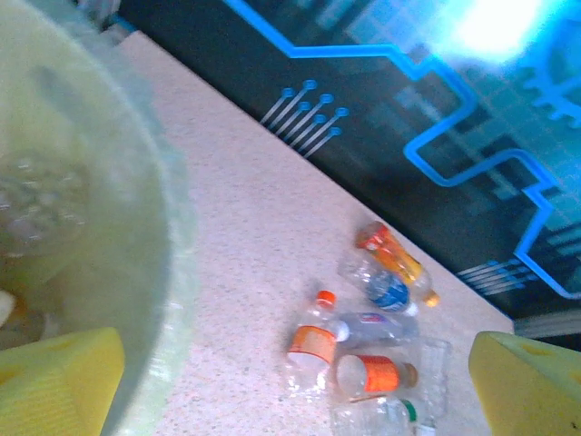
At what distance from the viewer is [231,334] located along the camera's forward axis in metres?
0.473

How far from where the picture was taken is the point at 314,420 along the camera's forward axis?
0.494 metres

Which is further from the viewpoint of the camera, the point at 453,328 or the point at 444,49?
the point at 453,328

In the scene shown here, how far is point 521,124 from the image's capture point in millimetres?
554

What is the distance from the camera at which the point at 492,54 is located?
48.9 cm

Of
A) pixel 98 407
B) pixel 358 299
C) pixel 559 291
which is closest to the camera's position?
pixel 98 407

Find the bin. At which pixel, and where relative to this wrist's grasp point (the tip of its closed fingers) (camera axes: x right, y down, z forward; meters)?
(135,272), offset (-0.077, -0.007, 0.079)

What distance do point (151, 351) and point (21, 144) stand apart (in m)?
0.173

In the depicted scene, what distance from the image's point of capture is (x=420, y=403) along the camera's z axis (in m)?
0.569

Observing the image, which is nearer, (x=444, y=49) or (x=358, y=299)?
(x=444, y=49)

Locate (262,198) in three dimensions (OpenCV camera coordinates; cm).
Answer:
(-4.7, -3.2, 60.0)

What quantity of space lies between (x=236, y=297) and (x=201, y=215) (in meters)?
0.129

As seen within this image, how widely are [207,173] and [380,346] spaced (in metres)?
0.401

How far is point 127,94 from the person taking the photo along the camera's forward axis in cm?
17.6

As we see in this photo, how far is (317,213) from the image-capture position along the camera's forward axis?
0.663m

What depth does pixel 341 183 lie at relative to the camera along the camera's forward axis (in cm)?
74.9

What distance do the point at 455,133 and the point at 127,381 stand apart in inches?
24.03

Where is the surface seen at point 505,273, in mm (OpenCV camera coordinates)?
(512, 134, 836)
